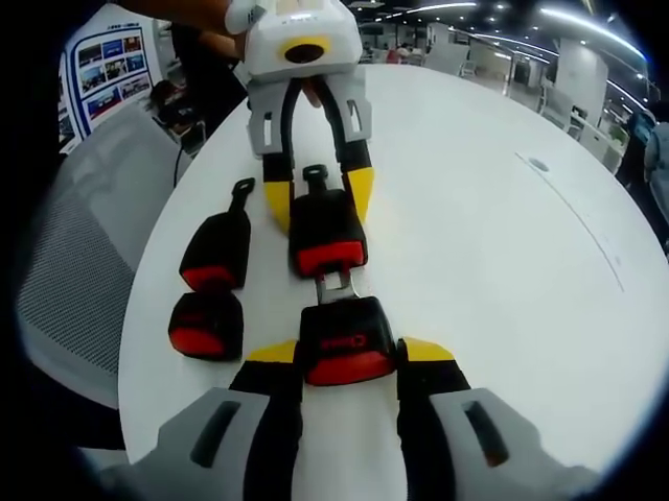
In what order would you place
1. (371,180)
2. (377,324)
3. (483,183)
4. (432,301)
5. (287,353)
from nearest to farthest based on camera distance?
(287,353), (377,324), (432,301), (371,180), (483,183)

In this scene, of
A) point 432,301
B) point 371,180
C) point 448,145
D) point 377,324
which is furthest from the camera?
point 448,145

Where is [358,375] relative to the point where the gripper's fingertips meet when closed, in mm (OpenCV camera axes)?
(4, 3, -27)

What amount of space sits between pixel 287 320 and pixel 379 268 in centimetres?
7.5

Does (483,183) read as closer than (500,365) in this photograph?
No

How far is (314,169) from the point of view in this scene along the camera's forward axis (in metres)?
0.243

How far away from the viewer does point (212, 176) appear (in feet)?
0.926

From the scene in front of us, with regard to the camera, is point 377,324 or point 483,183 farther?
point 483,183

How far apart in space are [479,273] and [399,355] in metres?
0.096

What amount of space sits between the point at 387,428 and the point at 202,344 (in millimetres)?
120

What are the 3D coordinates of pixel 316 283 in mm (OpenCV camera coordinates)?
(-17, 24, 151)

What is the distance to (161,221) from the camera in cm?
23.3

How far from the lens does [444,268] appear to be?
15.3 centimetres

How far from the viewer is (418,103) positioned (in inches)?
16.45

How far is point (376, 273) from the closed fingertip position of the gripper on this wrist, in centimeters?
5.8

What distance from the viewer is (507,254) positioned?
15.3cm

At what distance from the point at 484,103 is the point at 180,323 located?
81.7cm

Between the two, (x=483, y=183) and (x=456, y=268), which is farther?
(x=483, y=183)

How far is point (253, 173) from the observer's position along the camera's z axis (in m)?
0.267

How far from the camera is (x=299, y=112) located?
430 millimetres

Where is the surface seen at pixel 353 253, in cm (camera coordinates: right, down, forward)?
(0.8, 0.3, 14.5)

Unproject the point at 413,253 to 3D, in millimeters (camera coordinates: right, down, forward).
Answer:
(56, 4, 165)

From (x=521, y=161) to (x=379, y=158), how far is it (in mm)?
242

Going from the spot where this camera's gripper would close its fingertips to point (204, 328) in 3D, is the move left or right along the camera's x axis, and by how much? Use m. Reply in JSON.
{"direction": "left", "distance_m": 0.086}

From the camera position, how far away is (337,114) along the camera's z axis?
149 mm

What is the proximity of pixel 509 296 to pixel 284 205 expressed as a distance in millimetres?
191

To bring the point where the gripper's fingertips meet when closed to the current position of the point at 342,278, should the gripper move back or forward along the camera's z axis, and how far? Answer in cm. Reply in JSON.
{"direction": "forward", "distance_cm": 2.4}
